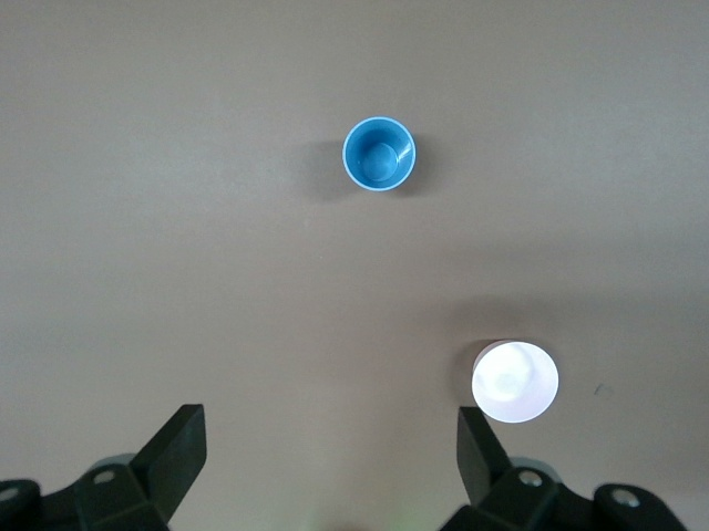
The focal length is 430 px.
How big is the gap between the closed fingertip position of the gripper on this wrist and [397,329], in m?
0.466

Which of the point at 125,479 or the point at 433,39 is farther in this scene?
the point at 433,39

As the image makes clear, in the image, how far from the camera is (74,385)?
0.656m

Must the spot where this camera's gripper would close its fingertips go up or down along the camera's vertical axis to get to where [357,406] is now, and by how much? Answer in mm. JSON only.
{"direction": "down", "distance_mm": 144}

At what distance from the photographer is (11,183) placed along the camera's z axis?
0.609m

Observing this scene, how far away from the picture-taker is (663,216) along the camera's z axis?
23.06 inches

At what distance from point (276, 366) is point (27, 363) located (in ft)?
1.266

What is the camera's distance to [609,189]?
1.912 ft

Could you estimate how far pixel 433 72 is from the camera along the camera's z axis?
0.566 meters

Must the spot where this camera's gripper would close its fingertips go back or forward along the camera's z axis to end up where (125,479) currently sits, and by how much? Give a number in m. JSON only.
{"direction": "back", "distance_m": 0.056}

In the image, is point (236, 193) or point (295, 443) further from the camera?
point (295, 443)

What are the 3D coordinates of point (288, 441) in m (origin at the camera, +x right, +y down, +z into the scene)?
(-0.107, 0.265, 0.660)

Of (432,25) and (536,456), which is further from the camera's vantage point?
(536,456)

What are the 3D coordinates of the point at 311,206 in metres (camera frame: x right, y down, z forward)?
(-0.064, -0.089, 0.601)

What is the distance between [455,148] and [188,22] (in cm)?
39.4

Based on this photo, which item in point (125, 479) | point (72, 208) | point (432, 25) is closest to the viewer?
point (125, 479)

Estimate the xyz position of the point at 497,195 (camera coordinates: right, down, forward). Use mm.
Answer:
(192, -103, 589)

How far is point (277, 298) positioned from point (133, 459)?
20.06 inches

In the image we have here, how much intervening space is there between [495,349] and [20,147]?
727 mm

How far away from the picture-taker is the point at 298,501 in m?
0.676

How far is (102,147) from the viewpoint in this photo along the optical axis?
1.957ft

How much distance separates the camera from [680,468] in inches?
25.38

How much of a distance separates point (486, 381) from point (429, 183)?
0.984 ft

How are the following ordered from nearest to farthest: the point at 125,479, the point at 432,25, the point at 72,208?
the point at 125,479
the point at 432,25
the point at 72,208

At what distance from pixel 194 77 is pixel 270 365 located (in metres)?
0.418

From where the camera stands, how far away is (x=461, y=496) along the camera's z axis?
665 mm

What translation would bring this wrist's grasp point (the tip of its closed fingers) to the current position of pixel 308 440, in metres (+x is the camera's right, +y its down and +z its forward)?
(-0.066, 0.200, 0.494)
